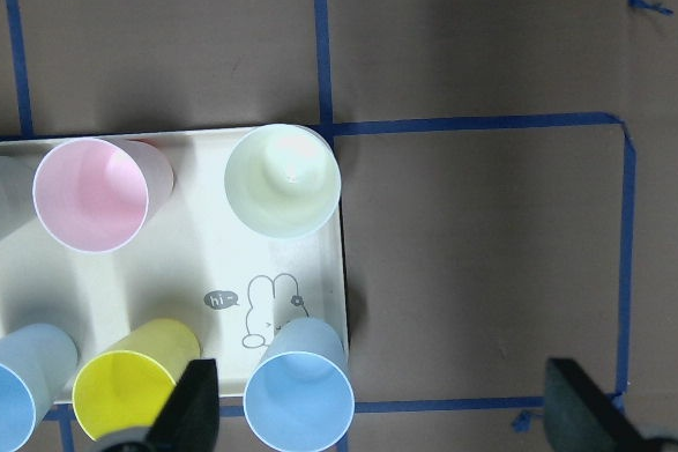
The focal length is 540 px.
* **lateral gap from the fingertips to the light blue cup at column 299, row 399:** left by 2.0in
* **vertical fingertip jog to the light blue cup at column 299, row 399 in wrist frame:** down by 5.8in
